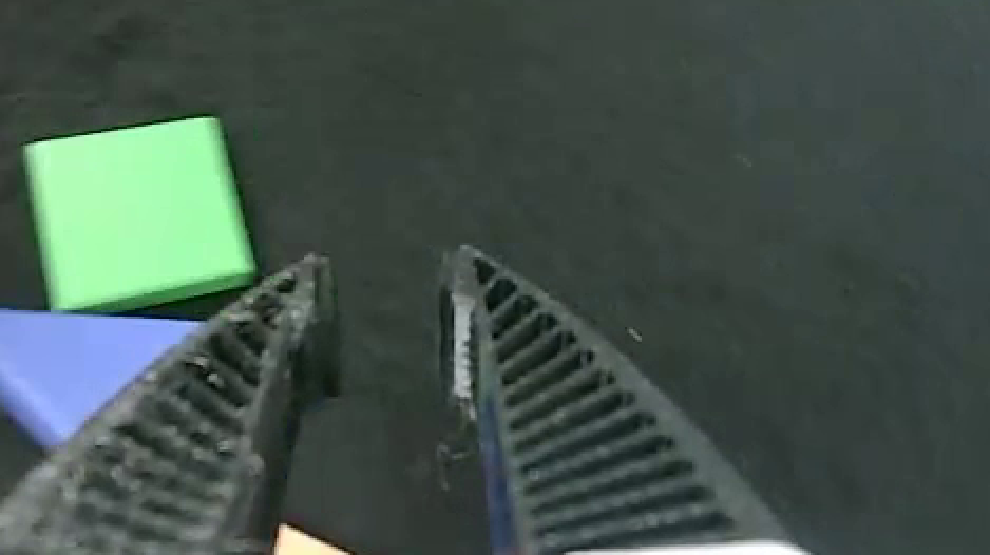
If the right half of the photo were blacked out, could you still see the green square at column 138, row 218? Yes
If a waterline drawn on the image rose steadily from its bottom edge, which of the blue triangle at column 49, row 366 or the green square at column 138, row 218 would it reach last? The green square
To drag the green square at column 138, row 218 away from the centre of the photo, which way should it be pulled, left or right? Left
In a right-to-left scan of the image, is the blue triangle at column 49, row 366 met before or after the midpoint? After
